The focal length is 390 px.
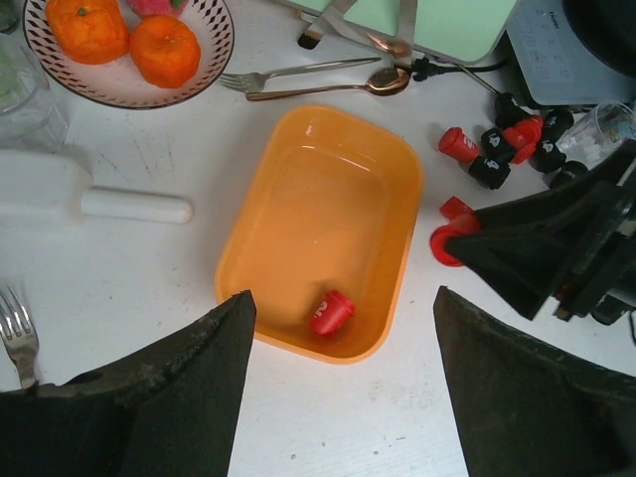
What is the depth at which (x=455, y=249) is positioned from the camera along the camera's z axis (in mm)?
297

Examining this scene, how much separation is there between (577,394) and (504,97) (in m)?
0.556

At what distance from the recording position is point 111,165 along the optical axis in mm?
400

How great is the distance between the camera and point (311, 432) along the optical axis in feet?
1.228

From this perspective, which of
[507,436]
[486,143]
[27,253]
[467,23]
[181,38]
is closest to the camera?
[507,436]

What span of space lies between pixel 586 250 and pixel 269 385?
0.948 feet

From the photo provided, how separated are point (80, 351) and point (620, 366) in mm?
607

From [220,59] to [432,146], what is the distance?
279 millimetres

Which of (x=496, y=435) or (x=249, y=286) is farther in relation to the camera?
(x=249, y=286)

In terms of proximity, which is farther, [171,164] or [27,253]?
[171,164]

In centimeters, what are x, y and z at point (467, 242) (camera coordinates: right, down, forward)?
(11.0, 0.2, 28.7)

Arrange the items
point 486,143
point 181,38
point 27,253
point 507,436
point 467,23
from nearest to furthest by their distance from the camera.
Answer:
point 507,436, point 27,253, point 181,38, point 467,23, point 486,143

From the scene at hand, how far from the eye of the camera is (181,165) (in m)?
0.417

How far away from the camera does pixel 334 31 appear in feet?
1.590

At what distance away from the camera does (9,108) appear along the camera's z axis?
332 mm

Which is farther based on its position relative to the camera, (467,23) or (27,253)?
(467,23)

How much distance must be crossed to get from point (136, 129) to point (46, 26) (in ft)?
0.420

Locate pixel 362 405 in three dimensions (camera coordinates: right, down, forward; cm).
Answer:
(4.4, 16.8, 39.2)

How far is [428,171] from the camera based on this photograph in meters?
0.491

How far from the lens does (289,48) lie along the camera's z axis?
49.2cm

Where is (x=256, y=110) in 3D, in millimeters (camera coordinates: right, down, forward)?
(-73, -152, 457)

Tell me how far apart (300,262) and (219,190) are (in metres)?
0.118

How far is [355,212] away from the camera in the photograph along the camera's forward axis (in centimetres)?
44.6
